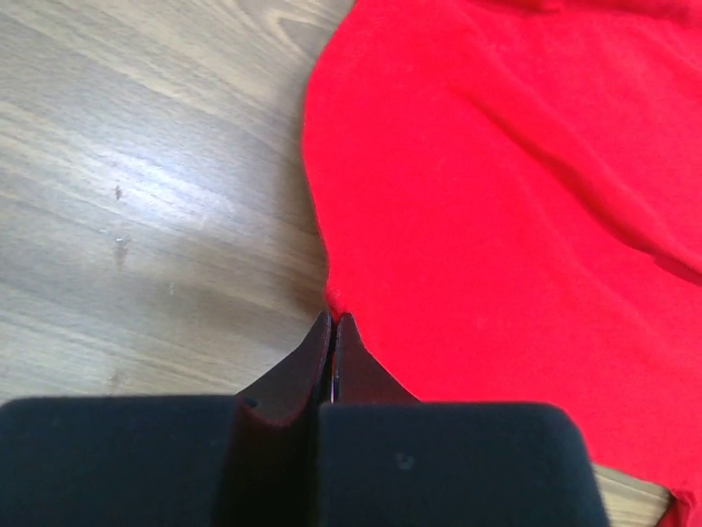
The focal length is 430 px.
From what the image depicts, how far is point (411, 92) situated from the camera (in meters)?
0.231

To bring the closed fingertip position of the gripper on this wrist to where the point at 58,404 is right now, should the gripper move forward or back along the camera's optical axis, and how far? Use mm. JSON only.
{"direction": "back", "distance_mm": 115}

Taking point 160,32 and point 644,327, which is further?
point 644,327

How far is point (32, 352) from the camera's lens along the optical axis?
0.178 metres

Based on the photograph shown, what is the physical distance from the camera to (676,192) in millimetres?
306

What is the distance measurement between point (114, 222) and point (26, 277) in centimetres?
4.0

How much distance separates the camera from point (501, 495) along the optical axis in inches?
1.15

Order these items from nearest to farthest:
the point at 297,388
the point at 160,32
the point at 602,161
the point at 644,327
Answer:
1. the point at 297,388
2. the point at 160,32
3. the point at 602,161
4. the point at 644,327

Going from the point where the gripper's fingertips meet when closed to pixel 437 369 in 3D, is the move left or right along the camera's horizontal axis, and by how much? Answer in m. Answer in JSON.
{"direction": "right", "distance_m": 0.054}

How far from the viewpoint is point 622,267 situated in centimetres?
29.2

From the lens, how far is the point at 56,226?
0.586 ft

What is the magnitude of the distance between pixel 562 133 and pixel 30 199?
0.277m

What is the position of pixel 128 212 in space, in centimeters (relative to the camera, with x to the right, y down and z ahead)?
(-9.9, -2.5, 18.8)

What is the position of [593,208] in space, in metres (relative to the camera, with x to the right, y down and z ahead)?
(0.155, -0.039, 0.276)

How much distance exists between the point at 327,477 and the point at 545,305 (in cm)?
27.0

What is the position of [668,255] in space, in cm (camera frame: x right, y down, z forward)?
(22.0, -0.9, 29.7)

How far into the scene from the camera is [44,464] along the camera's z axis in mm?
31

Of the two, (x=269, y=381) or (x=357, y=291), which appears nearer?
(x=269, y=381)

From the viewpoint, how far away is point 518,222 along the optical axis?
0.847ft

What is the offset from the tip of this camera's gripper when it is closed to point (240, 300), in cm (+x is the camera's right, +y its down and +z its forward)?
(-4.8, -0.4, 5.8)

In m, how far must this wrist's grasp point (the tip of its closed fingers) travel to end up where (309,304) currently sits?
0.072

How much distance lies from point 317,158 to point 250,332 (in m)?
0.092

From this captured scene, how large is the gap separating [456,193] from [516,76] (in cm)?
7.9

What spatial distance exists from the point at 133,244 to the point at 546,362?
0.812ft

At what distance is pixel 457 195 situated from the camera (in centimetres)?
24.5

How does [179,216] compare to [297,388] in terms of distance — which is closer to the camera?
[297,388]

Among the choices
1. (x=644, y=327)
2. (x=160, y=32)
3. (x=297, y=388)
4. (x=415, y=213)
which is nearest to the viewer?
(x=297, y=388)
